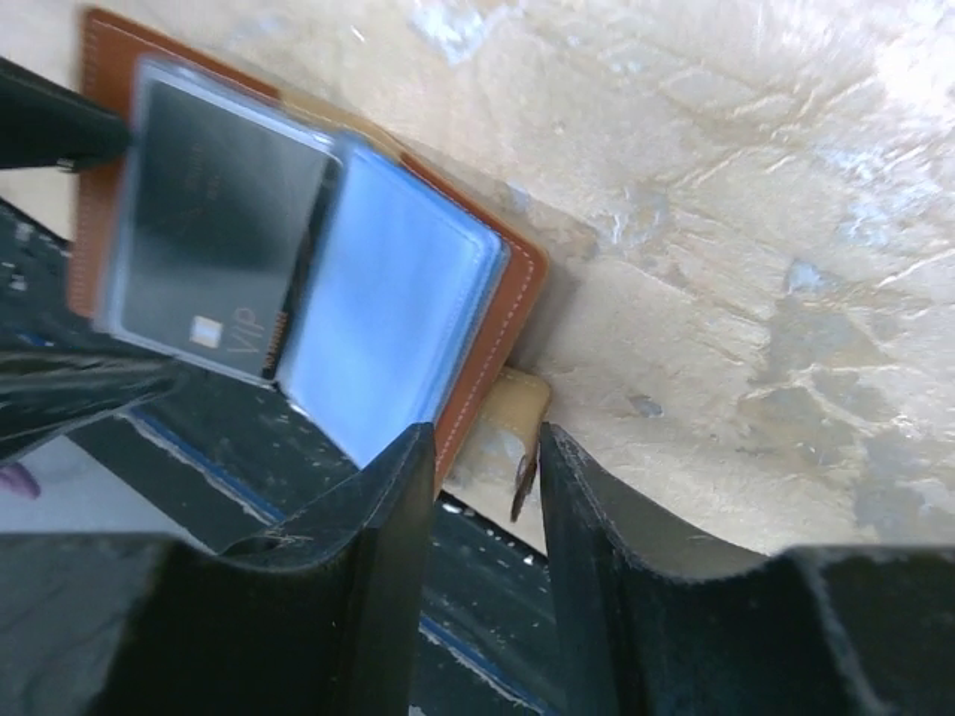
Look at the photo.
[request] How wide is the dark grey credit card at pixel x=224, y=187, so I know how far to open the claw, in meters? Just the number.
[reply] 0.052
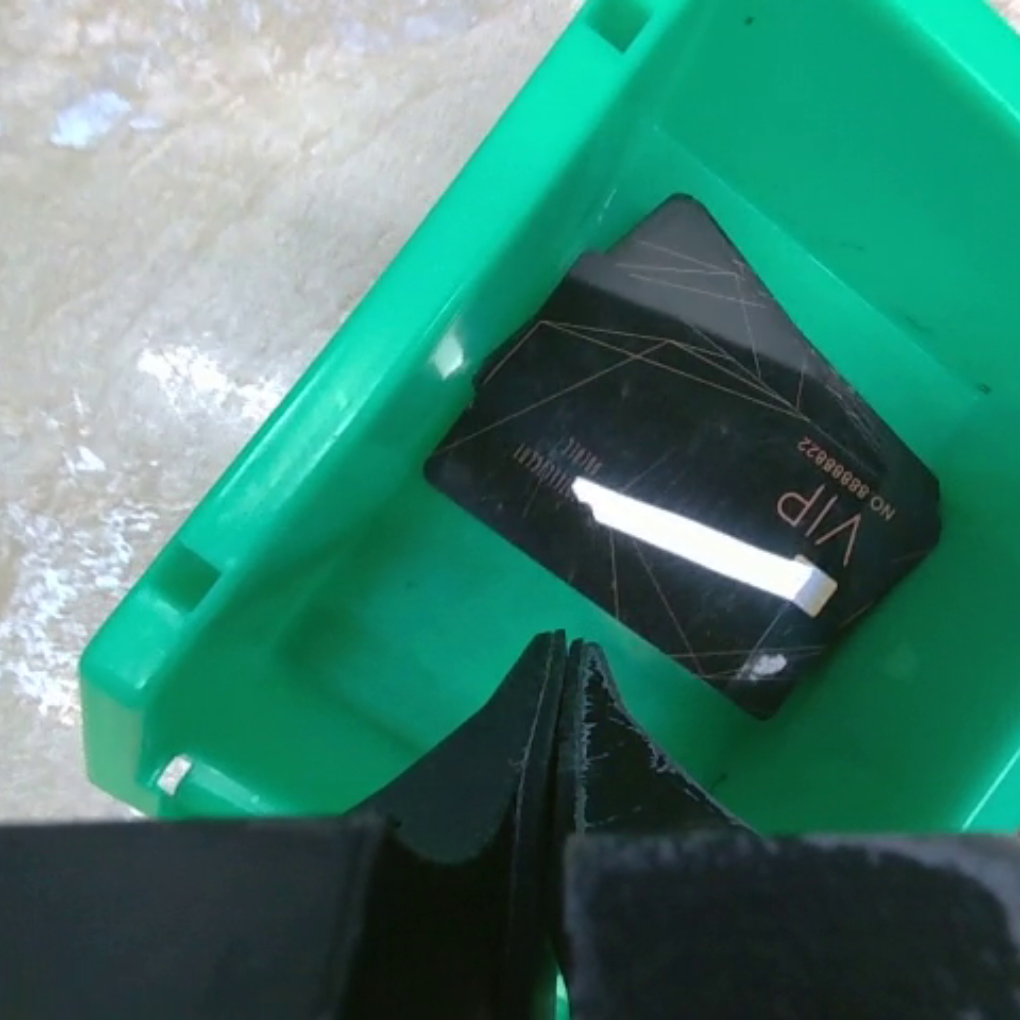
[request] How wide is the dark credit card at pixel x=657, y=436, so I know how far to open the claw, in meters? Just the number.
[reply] 0.087
